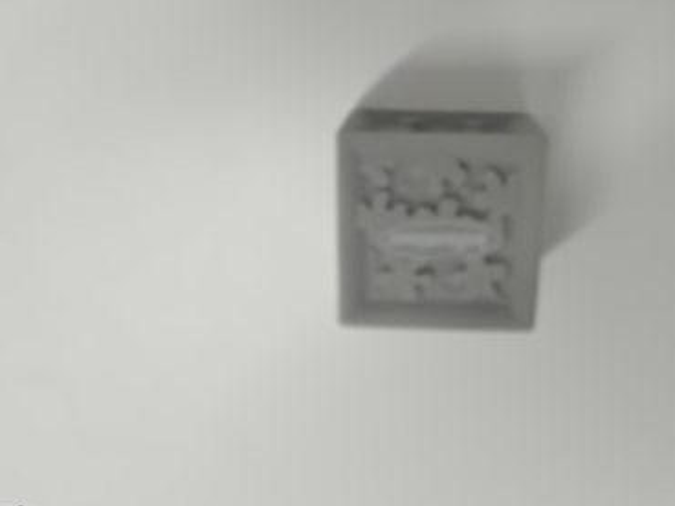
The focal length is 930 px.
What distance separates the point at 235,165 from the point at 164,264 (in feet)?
0.136

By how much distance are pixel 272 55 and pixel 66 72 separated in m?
0.063

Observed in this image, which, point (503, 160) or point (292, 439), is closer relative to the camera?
point (503, 160)

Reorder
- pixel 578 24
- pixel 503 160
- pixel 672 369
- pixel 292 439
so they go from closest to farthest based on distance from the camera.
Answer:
pixel 503 160 < pixel 578 24 < pixel 672 369 < pixel 292 439

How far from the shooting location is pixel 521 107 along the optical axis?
0.286 meters

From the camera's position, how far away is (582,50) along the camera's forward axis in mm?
280

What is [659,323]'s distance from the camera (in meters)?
0.300

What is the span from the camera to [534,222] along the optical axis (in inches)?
9.67

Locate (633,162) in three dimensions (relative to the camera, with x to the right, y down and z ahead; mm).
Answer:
(93, -29, 287)

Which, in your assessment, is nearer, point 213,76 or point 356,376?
point 213,76

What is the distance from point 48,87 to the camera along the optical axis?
300 mm

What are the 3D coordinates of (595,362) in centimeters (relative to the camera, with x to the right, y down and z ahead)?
(8.7, 3.7, 30.6)

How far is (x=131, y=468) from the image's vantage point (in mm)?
334

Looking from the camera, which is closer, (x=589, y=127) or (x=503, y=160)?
(x=503, y=160)

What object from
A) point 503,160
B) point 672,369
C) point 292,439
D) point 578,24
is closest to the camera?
point 503,160

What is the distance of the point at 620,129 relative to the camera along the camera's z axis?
0.935 feet

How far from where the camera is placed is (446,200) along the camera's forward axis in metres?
0.246

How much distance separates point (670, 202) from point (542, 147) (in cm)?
7.2

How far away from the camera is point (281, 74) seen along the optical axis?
292mm

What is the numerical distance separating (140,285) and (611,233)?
15.5 centimetres

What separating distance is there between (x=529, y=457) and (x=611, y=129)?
0.116 meters

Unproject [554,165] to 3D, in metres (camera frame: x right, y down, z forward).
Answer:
(0.069, -0.028, 0.290)

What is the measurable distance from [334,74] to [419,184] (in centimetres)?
6.1
